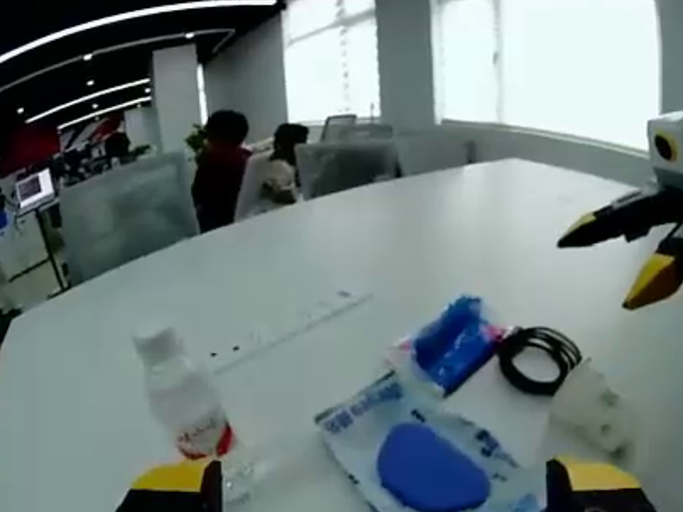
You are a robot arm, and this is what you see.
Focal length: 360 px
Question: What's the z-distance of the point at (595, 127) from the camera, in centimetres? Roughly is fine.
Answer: 176

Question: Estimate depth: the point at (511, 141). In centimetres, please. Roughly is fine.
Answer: 233

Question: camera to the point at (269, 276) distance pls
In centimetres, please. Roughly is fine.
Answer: 69

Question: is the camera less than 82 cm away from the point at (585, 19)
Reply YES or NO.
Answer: NO.

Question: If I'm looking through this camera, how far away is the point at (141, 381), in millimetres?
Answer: 446

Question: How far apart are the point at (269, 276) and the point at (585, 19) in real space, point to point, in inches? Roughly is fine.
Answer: 94

